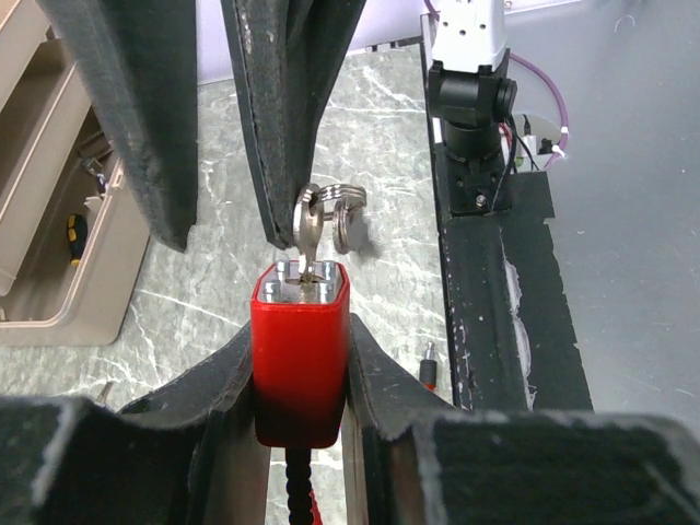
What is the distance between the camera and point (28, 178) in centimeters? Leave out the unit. 51.2
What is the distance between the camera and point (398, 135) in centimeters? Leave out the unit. 64.6
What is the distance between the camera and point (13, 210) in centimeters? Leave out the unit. 48.9
